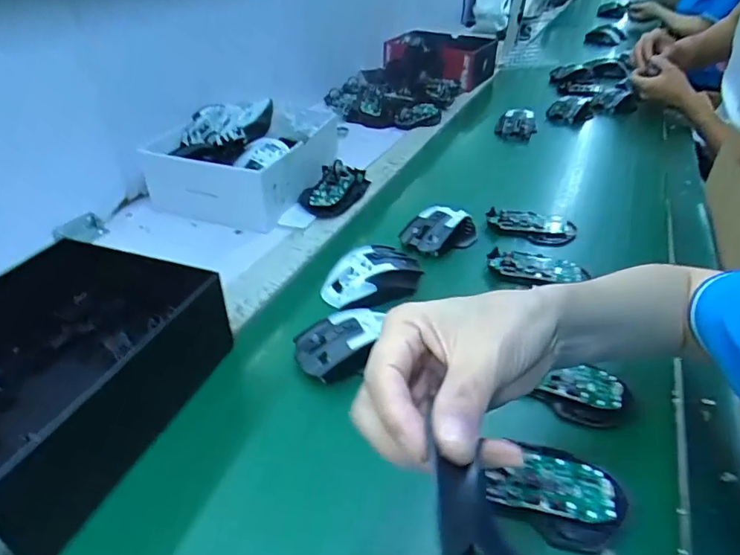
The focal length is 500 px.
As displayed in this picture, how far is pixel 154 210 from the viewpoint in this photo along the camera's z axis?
0.69 meters

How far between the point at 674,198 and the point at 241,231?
0.63 metres

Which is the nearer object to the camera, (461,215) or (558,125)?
(461,215)

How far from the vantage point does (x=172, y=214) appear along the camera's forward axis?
68.6cm

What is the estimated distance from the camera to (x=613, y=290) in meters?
0.32

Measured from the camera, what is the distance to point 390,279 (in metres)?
0.54

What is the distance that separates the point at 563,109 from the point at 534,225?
447 millimetres

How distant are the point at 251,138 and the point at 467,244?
32.7 centimetres

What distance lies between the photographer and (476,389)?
19.2 centimetres

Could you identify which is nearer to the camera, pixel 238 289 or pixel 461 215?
pixel 238 289

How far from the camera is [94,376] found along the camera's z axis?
439mm

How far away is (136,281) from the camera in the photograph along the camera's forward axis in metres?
0.47

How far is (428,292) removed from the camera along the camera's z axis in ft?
1.82

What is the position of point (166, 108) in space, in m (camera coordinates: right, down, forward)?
(-0.455, -0.380, 1.120)

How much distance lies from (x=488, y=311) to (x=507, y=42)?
1.35 meters

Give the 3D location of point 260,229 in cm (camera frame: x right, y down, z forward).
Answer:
(-14.8, -6.5, 67.5)

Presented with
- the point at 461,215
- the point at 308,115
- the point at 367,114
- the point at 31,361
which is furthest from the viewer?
the point at 367,114

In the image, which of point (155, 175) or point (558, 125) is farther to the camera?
point (558, 125)

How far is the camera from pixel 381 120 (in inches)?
39.27

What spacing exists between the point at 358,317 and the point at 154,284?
191 mm

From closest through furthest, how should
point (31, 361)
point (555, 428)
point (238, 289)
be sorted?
point (555, 428)
point (31, 361)
point (238, 289)

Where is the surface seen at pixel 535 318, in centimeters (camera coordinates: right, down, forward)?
(7.7, 1.9, 23.3)

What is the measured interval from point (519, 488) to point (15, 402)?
41.5 centimetres
